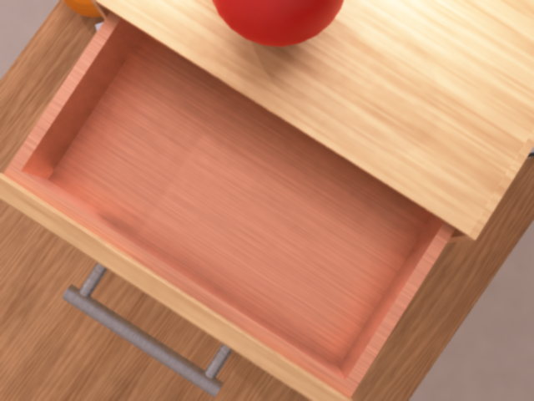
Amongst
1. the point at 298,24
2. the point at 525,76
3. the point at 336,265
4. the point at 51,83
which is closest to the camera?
the point at 298,24

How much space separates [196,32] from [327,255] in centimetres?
17.4

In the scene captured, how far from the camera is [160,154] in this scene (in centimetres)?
55.7

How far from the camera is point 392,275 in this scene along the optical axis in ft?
1.80

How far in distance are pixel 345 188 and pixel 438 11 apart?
0.444 ft

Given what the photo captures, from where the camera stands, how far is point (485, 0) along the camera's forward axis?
482 millimetres

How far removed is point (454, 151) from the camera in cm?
47.6

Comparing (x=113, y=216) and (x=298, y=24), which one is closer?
(x=298, y=24)

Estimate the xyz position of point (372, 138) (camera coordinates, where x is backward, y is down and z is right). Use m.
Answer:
(-0.477, -0.036, 0.062)

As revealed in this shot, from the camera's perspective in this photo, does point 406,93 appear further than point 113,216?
No

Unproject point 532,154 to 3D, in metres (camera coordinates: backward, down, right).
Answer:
(-0.860, -0.048, 0.281)

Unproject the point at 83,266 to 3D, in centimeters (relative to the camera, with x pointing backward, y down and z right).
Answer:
(-89.0, 7.2, -20.0)

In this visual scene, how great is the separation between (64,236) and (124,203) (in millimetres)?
79

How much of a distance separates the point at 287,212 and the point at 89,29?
45.7 centimetres

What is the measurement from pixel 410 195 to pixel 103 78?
21.7 centimetres

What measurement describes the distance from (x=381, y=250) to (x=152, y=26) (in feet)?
0.69

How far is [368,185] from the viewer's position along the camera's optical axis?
554mm

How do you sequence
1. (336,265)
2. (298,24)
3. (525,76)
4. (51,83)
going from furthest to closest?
(51,83), (336,265), (525,76), (298,24)

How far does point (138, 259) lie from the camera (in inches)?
19.45

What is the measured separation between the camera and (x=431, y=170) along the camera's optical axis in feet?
1.56

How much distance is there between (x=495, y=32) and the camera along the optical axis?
0.48 m

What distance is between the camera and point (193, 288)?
1.616ft

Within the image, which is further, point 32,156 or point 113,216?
point 113,216
